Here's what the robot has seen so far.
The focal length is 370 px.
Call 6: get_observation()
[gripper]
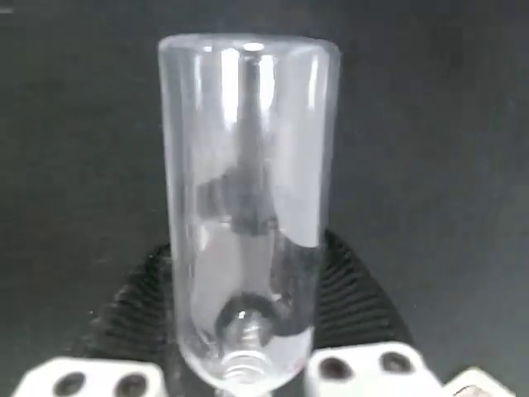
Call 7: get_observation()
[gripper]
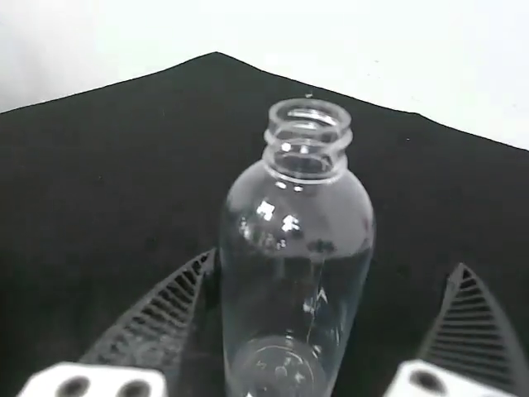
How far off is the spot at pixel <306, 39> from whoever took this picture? Around 43.9 cm.
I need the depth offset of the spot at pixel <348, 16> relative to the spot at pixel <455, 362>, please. 32.3 cm more distance.
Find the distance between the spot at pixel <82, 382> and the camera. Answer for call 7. Depth: 7.4 cm.
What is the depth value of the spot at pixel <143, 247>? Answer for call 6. Around 13.2 cm.
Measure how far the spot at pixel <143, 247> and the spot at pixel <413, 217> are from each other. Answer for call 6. About 10.7 cm apart.
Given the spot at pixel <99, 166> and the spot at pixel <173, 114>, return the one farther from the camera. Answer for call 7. Farther: the spot at pixel <173, 114>
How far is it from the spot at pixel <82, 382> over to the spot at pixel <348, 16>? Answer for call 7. Roughly 41.9 cm in a straight line.
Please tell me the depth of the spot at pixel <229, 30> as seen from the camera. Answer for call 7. 49.6 cm, roughly.
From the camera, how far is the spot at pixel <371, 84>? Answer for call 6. About 12.3 cm from the camera.
